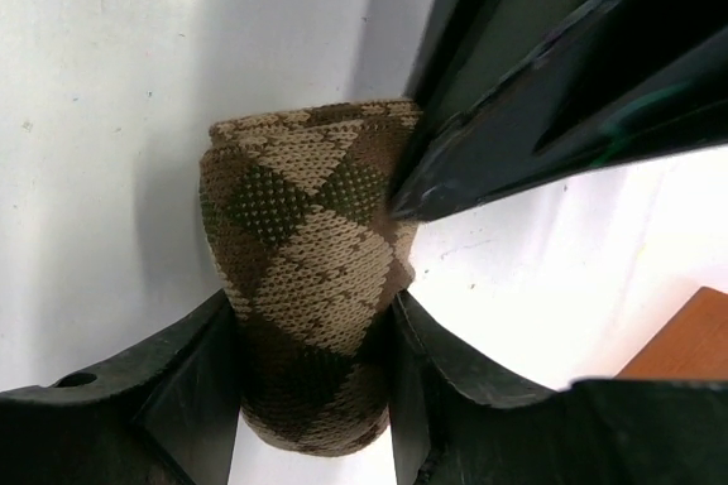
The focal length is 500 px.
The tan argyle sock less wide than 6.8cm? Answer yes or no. yes
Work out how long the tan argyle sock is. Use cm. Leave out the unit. 8.2
